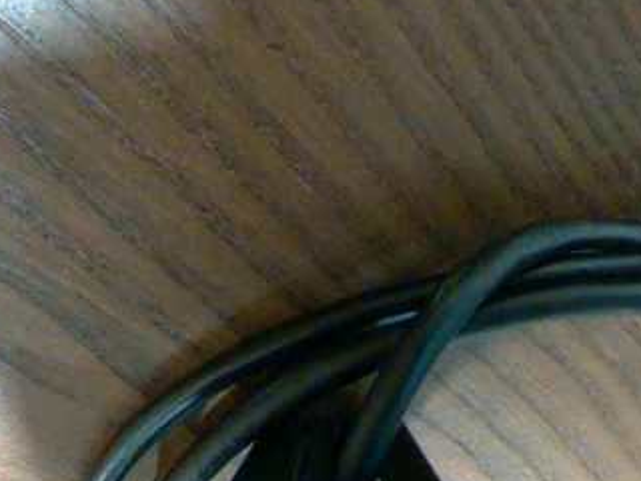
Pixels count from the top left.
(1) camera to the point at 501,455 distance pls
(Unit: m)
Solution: Around 0.112 m.
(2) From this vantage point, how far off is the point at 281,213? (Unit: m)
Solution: Around 0.077 m.
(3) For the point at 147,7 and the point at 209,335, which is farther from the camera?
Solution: The point at 209,335.
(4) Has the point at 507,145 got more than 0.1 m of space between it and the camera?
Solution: No.
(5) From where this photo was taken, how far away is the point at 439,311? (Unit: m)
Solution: Around 0.083 m.
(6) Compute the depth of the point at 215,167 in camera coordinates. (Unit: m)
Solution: Around 0.072 m.
